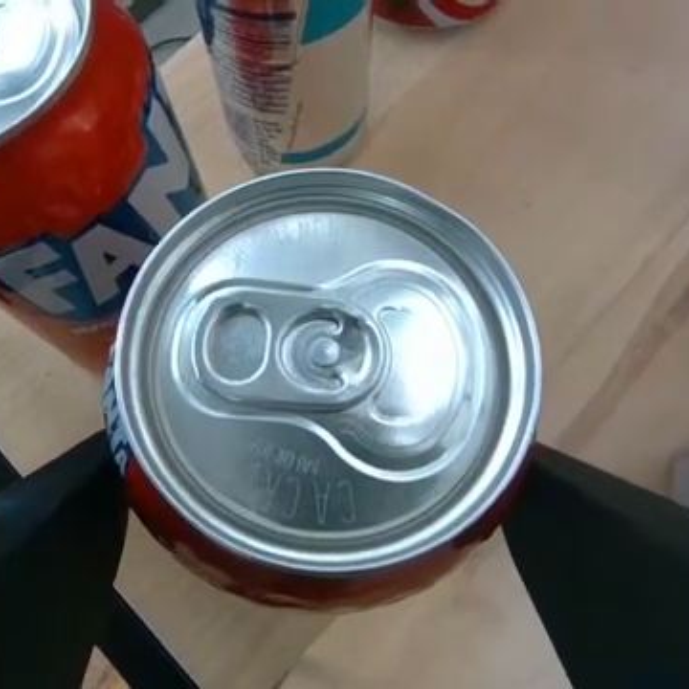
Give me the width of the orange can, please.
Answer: ~5.9 centimeters
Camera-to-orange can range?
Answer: ~8.5 centimeters
